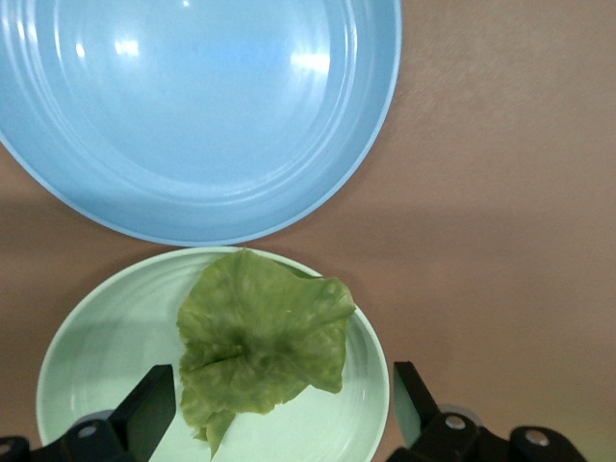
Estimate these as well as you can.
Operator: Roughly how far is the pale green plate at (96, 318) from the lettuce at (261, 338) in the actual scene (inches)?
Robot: 3.9 inches.
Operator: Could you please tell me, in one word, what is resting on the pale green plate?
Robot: Lettuce
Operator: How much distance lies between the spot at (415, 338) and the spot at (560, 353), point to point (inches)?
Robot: 4.4 inches.
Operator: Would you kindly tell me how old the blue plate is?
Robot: I'm sorry, but the photo can't show how old the blue plate is.
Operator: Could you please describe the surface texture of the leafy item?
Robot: Wrinkled and slightly crumpled
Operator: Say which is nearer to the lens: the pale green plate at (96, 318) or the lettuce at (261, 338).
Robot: The lettuce.
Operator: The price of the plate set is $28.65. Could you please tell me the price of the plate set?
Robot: $28.65
